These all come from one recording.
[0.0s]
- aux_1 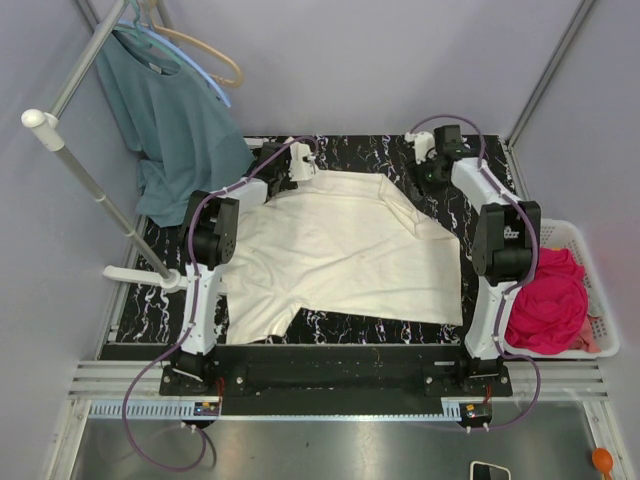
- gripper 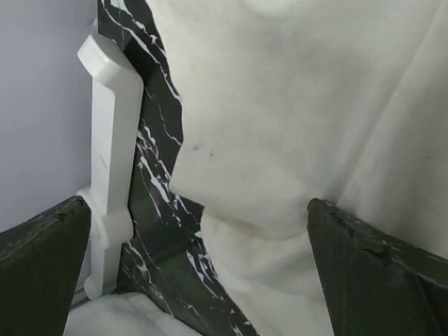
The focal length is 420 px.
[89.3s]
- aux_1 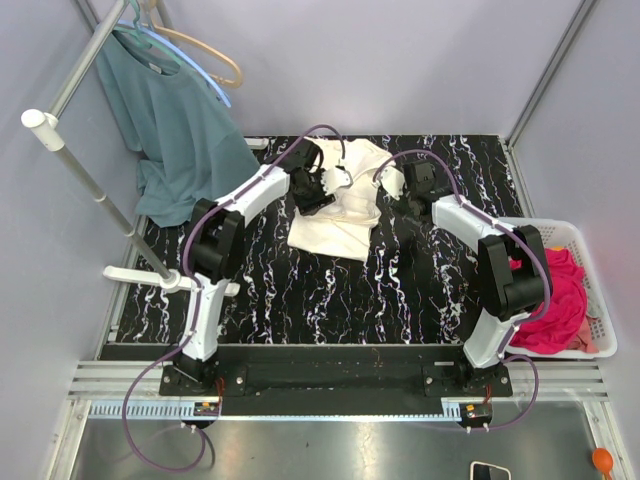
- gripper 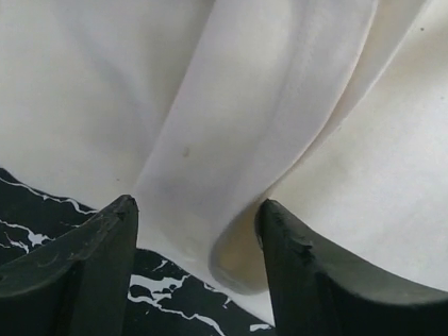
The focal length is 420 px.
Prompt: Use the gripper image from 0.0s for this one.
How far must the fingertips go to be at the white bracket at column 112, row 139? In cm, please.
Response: ~13 cm

